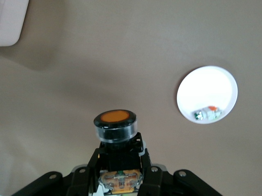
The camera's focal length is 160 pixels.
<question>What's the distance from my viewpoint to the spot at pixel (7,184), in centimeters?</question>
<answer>around 65.2cm</answer>
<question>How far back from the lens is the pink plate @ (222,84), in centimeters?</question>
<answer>around 49.0cm</answer>
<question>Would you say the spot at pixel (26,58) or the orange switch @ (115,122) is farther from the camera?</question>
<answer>the spot at pixel (26,58)</answer>
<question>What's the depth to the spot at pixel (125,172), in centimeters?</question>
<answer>around 12.8cm</answer>
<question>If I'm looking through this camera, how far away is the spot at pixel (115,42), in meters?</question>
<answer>around 0.477m</answer>
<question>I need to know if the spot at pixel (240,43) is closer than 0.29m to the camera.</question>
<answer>nope</answer>
